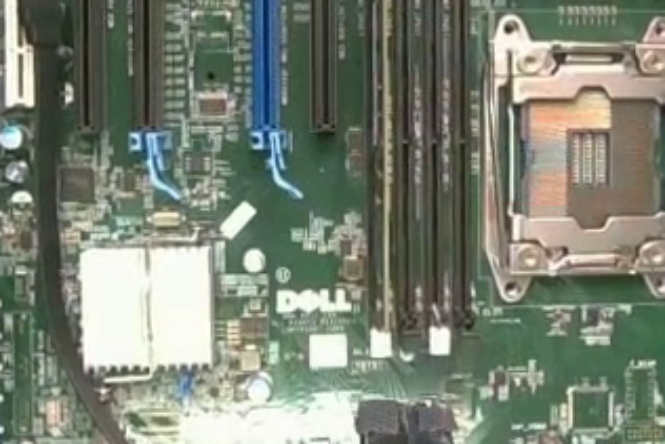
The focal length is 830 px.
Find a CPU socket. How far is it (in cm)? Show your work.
Pixel: (586, 118)
Edges: (586, 44), (589, 275)
Size in pixels = sqrt((589 - 586)**2 + (275 - 44)**2) = 231 px
Actual size ~ 8.4 cm
Depth = focal length * actual size / size in pixels = 830 * 8.4 / 231 = 30.2 cm
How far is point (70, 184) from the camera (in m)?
0.291
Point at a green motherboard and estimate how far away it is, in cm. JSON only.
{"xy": [276, 287], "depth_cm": 29.6}
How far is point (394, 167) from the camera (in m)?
0.296
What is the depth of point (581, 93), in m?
0.299
